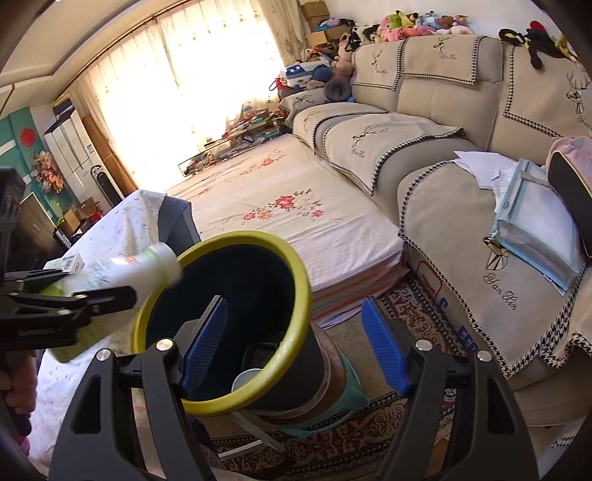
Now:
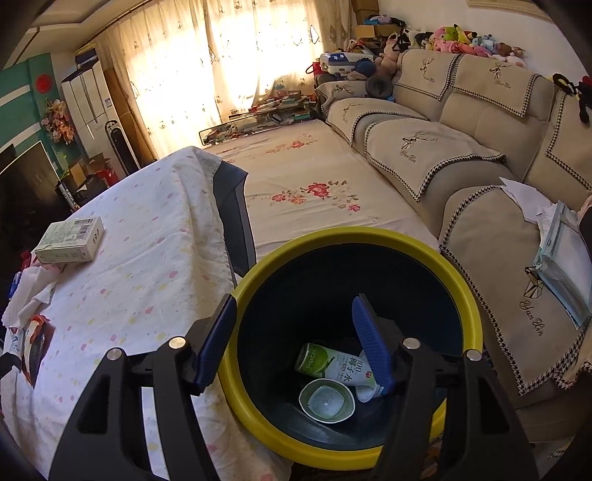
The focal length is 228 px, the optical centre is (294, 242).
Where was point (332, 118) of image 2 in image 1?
[296, 130]
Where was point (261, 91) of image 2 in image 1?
[231, 116]
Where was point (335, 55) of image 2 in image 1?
[291, 68]
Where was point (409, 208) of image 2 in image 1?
[371, 203]
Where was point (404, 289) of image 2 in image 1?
[277, 278]
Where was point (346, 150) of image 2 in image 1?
[312, 158]
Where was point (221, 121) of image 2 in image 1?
[199, 151]
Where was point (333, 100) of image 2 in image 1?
[296, 112]
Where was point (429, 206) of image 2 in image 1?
[383, 197]
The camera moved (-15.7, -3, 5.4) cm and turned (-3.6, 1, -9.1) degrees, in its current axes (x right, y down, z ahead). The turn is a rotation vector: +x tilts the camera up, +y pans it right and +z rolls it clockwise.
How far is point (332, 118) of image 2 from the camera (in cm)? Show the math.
Same point in image 1: (296, 130)
Lens distortion: too large to triangulate
Estimated depth ≈ 161.6 cm
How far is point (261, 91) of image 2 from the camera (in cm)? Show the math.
Same point in image 1: (231, 116)
Lens distortion: too large to triangulate
Estimated depth ≈ 218.5 cm
